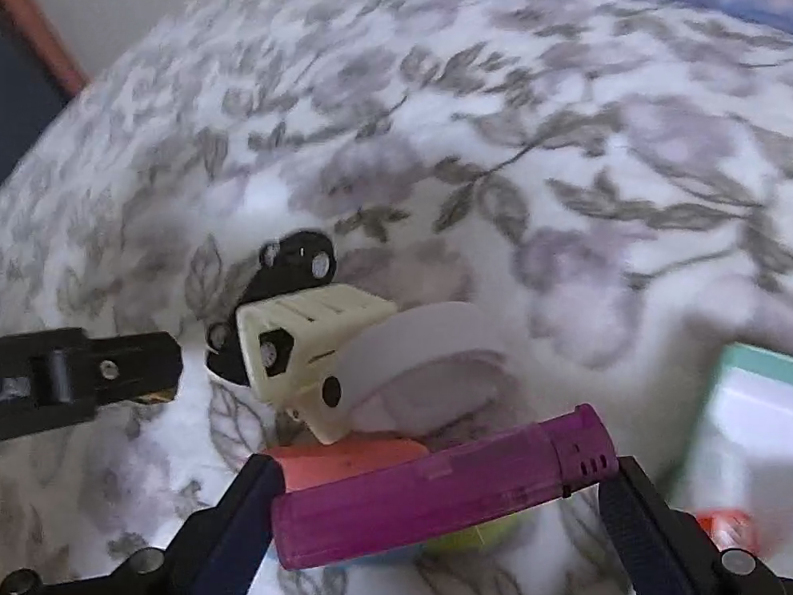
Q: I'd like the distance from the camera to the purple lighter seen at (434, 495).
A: 10.0 cm.
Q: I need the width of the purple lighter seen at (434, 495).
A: 1.8 cm.
